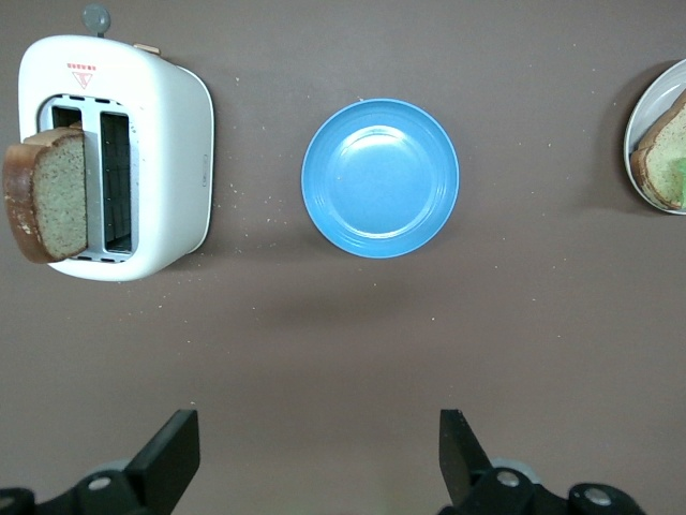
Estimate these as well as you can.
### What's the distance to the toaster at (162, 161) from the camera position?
38.4 centimeters

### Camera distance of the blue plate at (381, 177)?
54.0 centimeters

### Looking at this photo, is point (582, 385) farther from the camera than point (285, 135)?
yes

